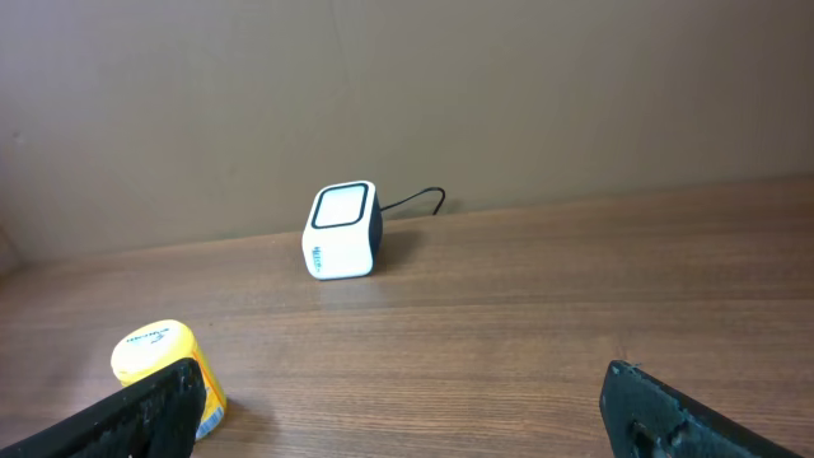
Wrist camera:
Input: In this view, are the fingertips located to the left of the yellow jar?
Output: No
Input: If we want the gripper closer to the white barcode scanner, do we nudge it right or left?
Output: left
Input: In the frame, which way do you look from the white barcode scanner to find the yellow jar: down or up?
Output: down
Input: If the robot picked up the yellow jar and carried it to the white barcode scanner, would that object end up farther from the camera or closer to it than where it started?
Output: farther
